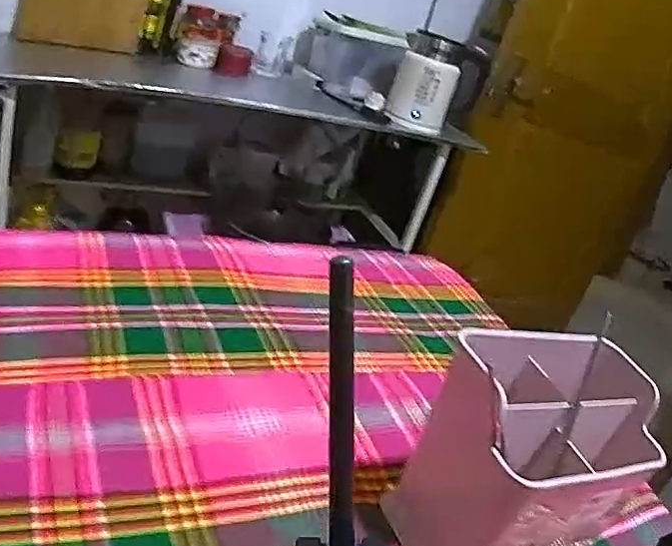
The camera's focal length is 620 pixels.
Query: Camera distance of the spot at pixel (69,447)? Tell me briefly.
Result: Roughly 13.9 inches.
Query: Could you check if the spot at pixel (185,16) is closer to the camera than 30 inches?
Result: no
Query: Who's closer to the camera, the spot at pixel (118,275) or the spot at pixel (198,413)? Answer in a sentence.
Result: It looks like the spot at pixel (198,413) is nearer.
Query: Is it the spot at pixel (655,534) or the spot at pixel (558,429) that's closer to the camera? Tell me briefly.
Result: Should be the spot at pixel (558,429).
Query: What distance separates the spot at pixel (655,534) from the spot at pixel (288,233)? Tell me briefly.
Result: Close to 46.7 inches.
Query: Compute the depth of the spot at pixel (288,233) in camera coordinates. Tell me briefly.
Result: 59.6 inches, roughly.
